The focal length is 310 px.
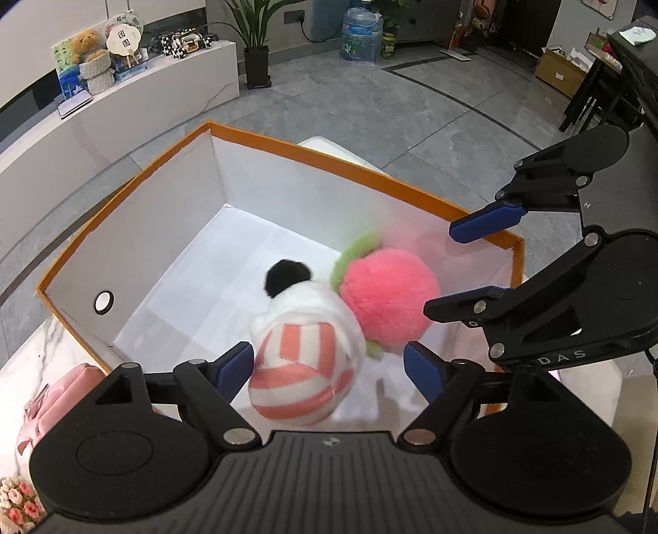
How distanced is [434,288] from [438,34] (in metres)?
3.030

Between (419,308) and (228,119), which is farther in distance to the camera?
(228,119)

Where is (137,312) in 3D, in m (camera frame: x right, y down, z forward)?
(-0.189, 0.037, 0.257)

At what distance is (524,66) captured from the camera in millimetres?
2750

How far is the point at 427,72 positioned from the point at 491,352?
2.294 metres

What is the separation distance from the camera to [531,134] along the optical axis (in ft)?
4.816

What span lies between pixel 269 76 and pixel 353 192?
1.553m

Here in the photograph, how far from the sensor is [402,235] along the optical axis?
0.257 meters

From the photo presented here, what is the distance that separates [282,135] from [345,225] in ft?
3.317

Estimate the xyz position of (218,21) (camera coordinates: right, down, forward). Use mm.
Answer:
(-579, -1305, 1099)

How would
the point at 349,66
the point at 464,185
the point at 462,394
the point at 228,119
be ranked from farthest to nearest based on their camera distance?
the point at 349,66 → the point at 228,119 → the point at 464,185 → the point at 462,394

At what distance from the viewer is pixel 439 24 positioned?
1949 mm

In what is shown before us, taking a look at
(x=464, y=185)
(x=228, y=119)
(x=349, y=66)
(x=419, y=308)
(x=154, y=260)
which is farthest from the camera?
(x=349, y=66)

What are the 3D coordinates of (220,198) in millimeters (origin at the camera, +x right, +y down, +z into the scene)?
(-125, -86, 325)

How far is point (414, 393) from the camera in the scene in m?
0.248

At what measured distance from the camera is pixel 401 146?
45.67 inches

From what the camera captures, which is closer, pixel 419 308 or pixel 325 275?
pixel 419 308

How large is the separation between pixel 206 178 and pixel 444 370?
11.12 inches

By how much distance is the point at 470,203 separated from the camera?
101.3 cm

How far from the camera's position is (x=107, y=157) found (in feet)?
3.145

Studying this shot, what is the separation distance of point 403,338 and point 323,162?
0.156 meters

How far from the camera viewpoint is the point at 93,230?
177 millimetres
